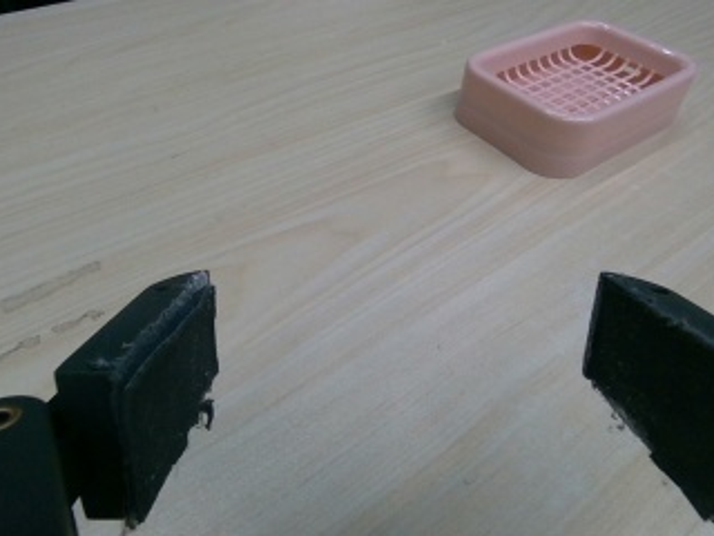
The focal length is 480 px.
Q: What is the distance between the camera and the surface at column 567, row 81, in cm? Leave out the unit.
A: 29.2
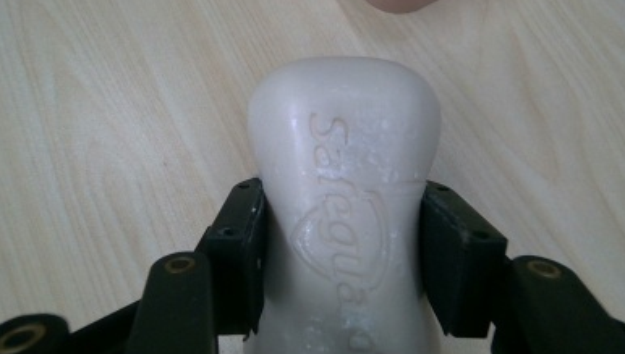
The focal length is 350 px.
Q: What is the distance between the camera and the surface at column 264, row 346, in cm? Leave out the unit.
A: 7.4
